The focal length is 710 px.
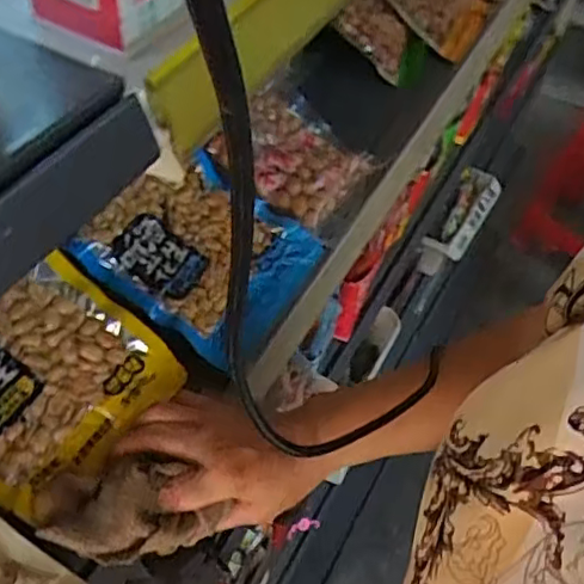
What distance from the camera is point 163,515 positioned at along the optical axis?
43.1cm

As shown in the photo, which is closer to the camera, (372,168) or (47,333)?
(47,333)

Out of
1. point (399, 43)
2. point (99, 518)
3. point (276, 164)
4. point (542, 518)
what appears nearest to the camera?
point (542, 518)

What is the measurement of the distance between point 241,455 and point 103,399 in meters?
0.115

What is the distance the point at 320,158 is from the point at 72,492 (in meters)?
0.378

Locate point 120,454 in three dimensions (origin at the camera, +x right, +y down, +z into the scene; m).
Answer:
(-0.113, 0.107, 0.460)

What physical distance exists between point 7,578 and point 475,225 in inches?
44.23

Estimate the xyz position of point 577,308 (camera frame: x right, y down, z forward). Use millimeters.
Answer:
(122, 8, 306)

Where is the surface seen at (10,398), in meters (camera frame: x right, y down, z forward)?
(-0.185, 0.070, 0.463)

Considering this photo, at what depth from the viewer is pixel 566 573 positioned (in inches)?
9.01

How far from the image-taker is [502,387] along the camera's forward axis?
0.294 m

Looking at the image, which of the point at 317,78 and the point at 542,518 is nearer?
the point at 542,518

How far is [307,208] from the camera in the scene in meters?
0.634

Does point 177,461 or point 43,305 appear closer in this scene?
point 177,461

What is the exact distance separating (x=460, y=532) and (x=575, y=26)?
2.579 metres

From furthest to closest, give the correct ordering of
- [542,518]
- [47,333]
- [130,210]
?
[130,210], [47,333], [542,518]

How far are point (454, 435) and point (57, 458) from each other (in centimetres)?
28.4

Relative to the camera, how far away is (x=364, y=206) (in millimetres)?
674

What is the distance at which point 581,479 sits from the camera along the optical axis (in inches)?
9.44

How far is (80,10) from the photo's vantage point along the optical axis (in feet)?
1.214

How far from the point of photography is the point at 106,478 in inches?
17.19

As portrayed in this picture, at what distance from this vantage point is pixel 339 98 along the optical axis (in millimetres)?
985

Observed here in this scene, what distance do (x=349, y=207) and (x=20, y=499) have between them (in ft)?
1.254
